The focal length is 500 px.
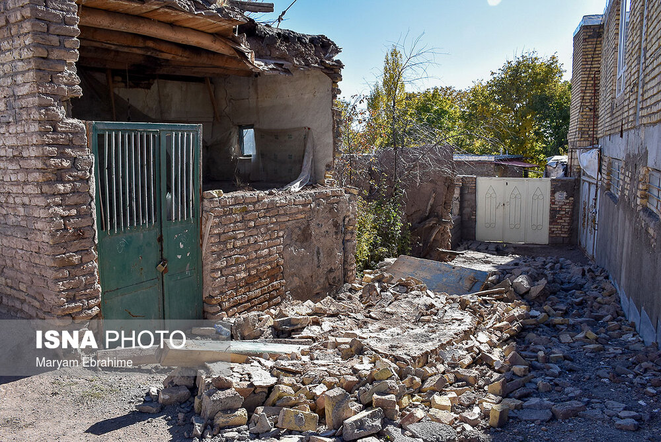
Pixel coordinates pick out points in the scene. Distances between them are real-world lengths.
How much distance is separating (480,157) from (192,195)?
58.3 ft

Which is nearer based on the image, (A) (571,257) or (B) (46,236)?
(B) (46,236)

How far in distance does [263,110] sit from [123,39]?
110 inches

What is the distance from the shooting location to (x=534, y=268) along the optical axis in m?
9.19

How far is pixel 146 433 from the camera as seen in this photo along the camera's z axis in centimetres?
369

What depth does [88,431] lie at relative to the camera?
363 centimetres

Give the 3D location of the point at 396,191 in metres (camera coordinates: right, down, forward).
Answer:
(1.47, -0.65, 10.98)

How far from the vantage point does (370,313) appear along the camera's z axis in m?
6.55

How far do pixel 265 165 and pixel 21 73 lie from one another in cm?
441

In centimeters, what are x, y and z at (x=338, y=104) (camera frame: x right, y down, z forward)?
(12, -184, 788)

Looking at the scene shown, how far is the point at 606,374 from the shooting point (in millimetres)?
4738

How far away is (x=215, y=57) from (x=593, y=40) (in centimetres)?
1201

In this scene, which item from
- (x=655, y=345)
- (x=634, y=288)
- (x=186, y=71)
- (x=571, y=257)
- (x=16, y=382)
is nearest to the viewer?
(x=16, y=382)

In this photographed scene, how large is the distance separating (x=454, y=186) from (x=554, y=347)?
6.44 meters

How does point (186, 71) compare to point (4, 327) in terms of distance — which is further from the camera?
point (186, 71)

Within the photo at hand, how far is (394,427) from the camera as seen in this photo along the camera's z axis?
3752mm

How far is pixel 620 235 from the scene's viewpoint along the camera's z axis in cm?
760

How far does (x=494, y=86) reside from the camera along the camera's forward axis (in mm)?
25531

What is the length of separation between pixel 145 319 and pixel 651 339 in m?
5.23

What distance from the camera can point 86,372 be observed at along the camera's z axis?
428cm

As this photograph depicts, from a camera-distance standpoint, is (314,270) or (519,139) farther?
(519,139)

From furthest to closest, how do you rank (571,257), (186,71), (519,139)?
(519,139) → (571,257) → (186,71)

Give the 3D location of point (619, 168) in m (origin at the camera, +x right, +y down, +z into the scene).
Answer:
(4.95, -0.90, 8.54)
